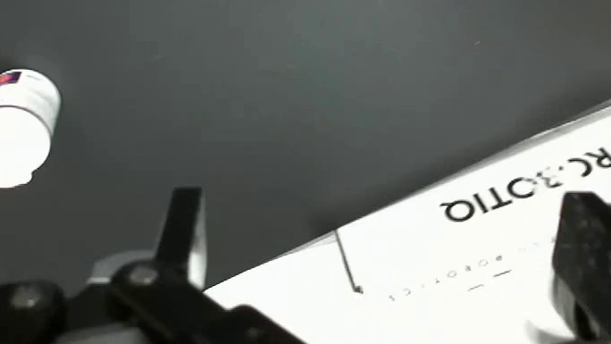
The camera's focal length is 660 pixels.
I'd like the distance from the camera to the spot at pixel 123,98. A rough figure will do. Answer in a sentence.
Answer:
The range from the camera to the spot at pixel 123,98 is 55 cm.
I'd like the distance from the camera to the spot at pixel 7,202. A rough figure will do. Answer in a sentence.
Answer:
The range from the camera to the spot at pixel 7,202 is 59 cm.
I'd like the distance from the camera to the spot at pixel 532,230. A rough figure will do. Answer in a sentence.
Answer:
The range from the camera to the spot at pixel 532,230 is 62 cm.
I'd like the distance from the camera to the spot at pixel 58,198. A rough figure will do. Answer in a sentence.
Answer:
The range from the camera to the spot at pixel 58,198 is 60 cm.
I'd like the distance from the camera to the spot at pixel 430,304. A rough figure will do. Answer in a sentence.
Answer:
The range from the camera to the spot at pixel 430,304 is 63 cm.
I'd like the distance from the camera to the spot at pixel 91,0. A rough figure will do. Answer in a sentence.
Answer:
The range from the camera to the spot at pixel 91,0 is 49 cm.
